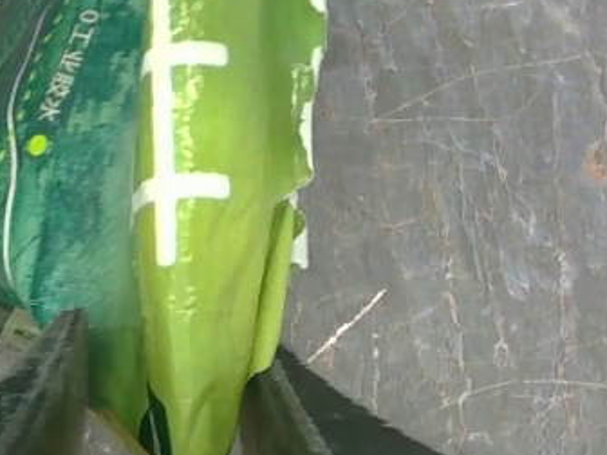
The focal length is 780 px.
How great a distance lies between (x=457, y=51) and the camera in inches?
15.16

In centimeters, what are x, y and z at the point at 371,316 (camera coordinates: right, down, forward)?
(2.7, 3.8, 33.8)

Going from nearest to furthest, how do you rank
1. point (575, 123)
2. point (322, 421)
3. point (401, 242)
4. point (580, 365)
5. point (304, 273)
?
point (322, 421)
point (304, 273)
point (401, 242)
point (580, 365)
point (575, 123)

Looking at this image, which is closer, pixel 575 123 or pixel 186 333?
pixel 186 333

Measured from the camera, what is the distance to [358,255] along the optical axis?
342mm

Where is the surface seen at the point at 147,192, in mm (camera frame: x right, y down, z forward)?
(-22, -5, 109)

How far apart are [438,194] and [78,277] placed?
0.785 feet

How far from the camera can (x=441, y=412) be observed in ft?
1.128

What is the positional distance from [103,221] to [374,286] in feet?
0.673

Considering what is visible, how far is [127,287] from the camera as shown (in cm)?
14.4

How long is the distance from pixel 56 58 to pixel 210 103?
0.070 m

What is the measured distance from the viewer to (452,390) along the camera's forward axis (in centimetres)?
34.8

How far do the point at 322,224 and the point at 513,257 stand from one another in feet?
0.315

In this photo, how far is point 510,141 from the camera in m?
0.387

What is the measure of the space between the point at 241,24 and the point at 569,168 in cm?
31.9

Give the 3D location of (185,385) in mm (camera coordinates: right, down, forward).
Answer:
(-17, 23, 109)

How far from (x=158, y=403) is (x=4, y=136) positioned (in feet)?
0.264

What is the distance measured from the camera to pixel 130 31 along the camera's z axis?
15.6 cm

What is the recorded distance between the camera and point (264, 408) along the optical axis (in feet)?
0.342

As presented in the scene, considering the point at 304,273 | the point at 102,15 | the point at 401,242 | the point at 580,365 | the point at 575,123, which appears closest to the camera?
the point at 102,15

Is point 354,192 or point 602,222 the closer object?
point 354,192

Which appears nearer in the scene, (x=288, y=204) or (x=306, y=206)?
(x=288, y=204)

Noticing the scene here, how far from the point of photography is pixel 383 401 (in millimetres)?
333
